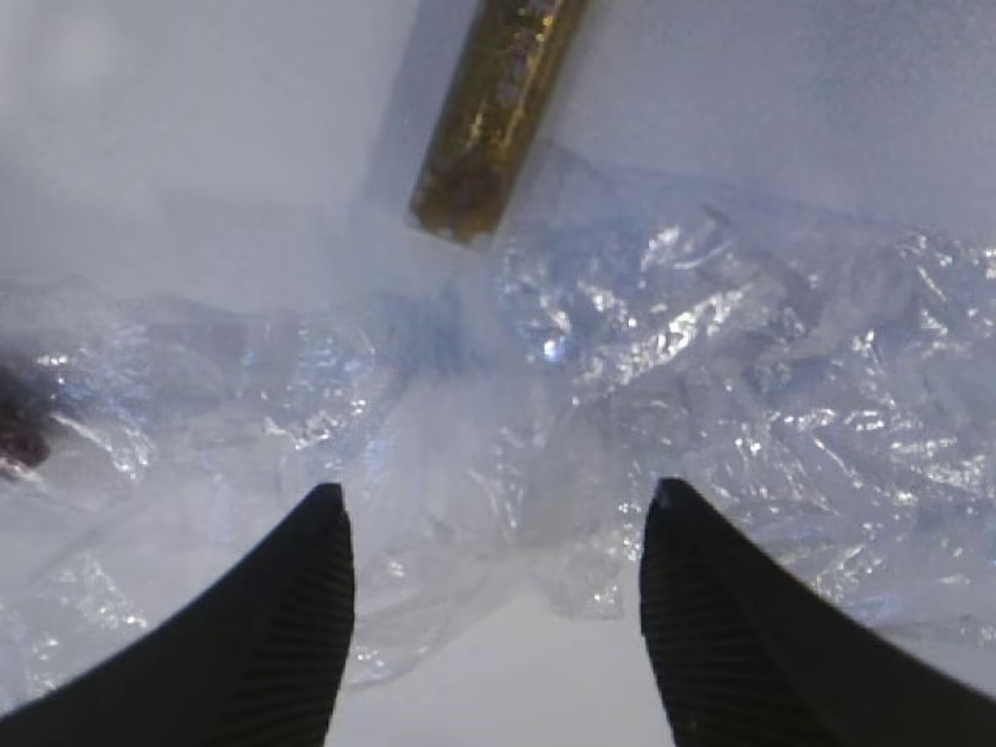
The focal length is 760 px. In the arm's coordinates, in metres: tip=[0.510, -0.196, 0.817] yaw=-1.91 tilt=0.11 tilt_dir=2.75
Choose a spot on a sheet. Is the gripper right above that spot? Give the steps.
Sheet: pixel (623, 389)
Spot straight below the gripper: (492, 412)
Gap right in the image ≈ 0.024 m
Gap up in the image ≈ 0.004 m
Image right, in the arm's axes = (cos(yaw), sin(yaw)) = (cos(-1.91), sin(-1.91)) = (-0.333, -0.943)
Image up, in the arm's axes = (-sin(yaw), cos(yaw)) = (0.943, -0.333)
Move = gap right × image right + gap up × image up = 0.024 × (-0.333, -0.943) + 0.004 × (0.943, -0.333) = (-0.004, -0.024) m
Target = tip + move = (0.510, -0.196) + (-0.004, -0.024) = (0.506, -0.220) m
Length of the move = √((-0.004)² + (-0.024)²) = 0.024 m
Lined up (within 0.02 m)? 0.024 ≥ 0.02, so no
